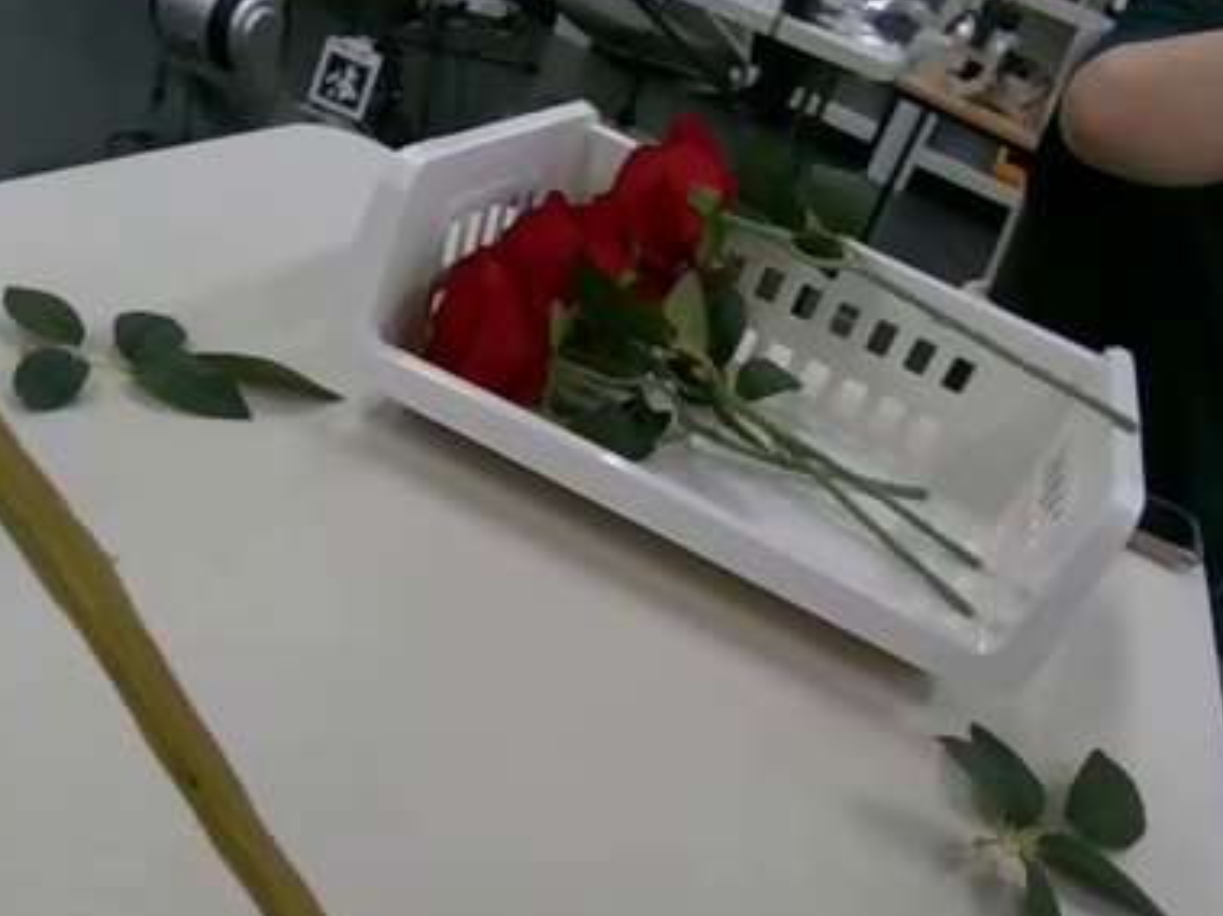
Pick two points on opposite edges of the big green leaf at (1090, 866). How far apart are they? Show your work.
True span ~ 5.4 cm
Edge pixels: (1041, 838), (1156, 904)
Span in pixels = sqrt((1156 - 1041)**2 + (904 - 838)**2) = 133 px
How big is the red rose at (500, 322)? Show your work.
True span ~ 5.9 cm
Edge pixels: (438, 302), (551, 340)
Span in pixels = sqrt((551 - 438)**2 + (340 - 302)**2) = 119 px
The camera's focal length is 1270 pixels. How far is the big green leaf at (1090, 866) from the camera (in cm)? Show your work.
Distance = focal length * true span / span in pixels = 1270 * 5.4 / 133 = 51.6 cm
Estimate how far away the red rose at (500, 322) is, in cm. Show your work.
Distance = focal length * true span / span in pixels = 1270 * 5.9 / 119 = 63.0 cm
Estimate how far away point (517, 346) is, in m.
0.603
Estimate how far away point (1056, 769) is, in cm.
57.2
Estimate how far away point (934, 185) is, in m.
4.764
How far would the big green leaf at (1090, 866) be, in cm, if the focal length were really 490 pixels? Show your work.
Distance = focal length * true span / span in pixels = 490 * 5.4 / 133 = 19.9 cm
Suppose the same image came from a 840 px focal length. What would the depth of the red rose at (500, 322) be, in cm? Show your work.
Distance = focal length * true span / span in pixels = 840 * 5.9 / 119 = 41.6 cm
